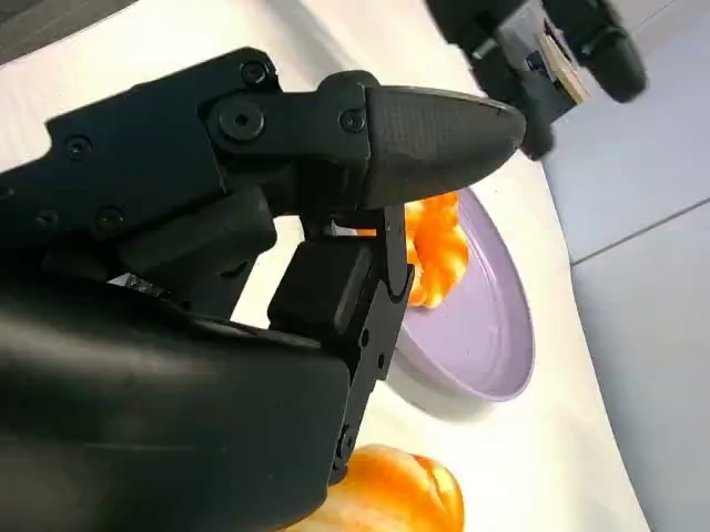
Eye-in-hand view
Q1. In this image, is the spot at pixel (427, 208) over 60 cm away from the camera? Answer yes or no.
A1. No.

